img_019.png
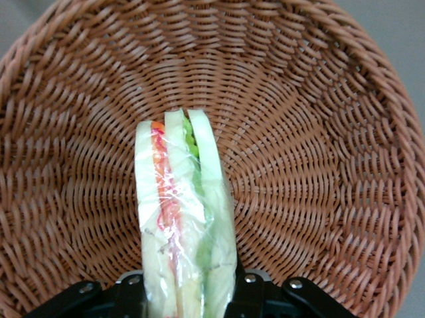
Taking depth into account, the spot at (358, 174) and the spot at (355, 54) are 8.7 centimetres apart.
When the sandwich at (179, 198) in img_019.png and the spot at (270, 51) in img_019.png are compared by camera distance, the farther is the spot at (270, 51) in img_019.png.
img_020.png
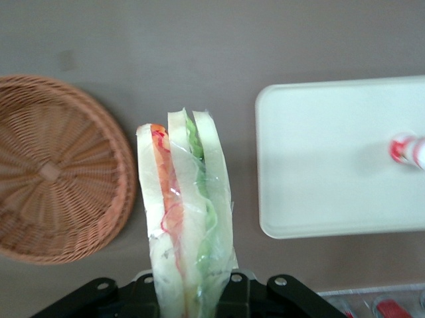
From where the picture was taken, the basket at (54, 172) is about 42.5 centimetres away.
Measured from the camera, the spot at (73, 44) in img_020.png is 40.1 centimetres away.
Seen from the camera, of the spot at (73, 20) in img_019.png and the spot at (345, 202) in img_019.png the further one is the spot at (345, 202) in img_019.png.
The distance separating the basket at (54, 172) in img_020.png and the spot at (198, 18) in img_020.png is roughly 34.2 centimetres.
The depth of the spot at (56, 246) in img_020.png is 42.6 centimetres.
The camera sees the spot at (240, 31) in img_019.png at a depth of 18.5 centimetres.
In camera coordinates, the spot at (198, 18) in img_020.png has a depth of 39.6 centimetres.
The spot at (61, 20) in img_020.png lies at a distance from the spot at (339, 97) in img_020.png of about 45.4 centimetres.
